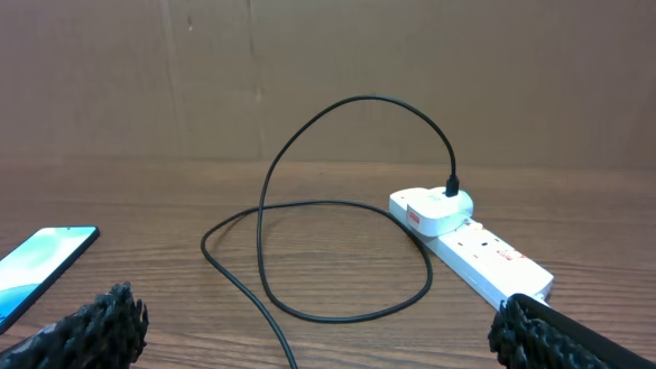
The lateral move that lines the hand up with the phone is 31.5 cm left.
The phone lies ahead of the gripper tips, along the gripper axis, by 20.4 cm.
